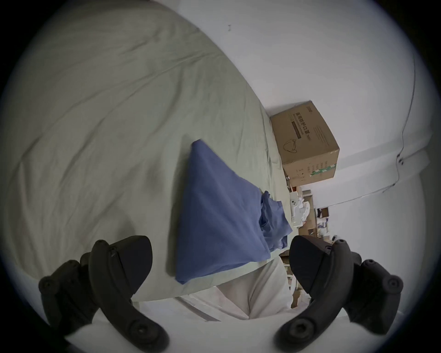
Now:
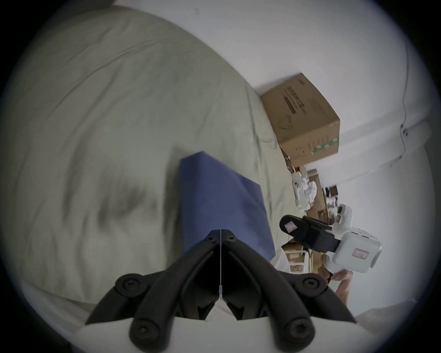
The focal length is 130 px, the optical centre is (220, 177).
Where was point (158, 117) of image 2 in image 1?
[214, 135]
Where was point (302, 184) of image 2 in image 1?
[298, 203]
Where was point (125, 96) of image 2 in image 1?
[191, 109]
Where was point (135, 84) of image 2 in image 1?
[195, 98]
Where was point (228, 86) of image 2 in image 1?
[250, 108]
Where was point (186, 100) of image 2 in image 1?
[228, 121]
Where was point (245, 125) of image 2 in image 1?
[261, 147]
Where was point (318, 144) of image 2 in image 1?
[317, 168]
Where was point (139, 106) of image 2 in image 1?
[202, 122]
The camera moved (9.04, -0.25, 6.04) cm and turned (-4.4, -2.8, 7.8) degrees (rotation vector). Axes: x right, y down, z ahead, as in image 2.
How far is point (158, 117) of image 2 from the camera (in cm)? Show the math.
Same point in image 1: (214, 135)
Lens distortion: too large to triangulate
Estimated depth: about 18.5 cm
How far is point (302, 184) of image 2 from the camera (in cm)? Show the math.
Same point in image 1: (298, 203)
Lens distortion: too large to triangulate
Estimated depth: about 82.1 cm
